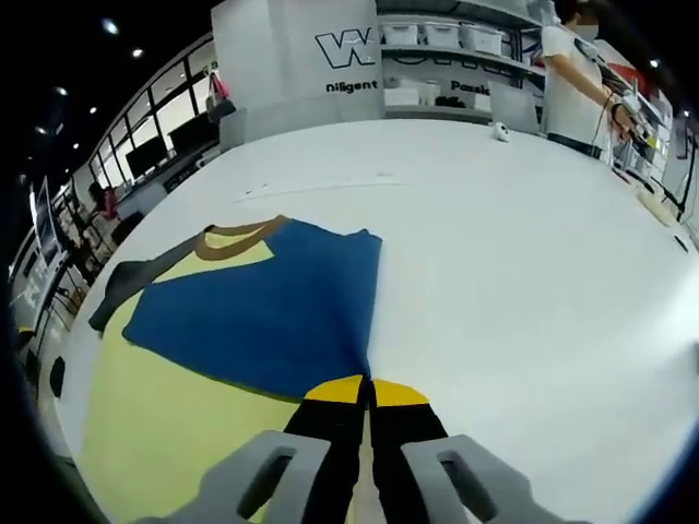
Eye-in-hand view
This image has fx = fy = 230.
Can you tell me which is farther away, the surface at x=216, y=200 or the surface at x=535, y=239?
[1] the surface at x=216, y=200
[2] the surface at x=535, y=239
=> [1] the surface at x=216, y=200
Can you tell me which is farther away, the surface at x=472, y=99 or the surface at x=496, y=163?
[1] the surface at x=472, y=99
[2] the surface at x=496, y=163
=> [1] the surface at x=472, y=99
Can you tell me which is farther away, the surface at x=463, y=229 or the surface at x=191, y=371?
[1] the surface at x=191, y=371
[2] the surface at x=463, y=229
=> [2] the surface at x=463, y=229
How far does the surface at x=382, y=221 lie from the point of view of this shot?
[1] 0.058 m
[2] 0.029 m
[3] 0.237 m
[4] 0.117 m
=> [3] 0.237 m
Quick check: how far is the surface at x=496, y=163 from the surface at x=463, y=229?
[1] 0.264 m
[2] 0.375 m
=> [1] 0.264 m
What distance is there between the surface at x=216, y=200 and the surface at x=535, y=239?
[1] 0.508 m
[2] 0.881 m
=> [1] 0.508 m
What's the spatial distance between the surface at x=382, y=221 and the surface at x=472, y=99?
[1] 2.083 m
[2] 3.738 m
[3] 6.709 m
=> [1] 2.083 m
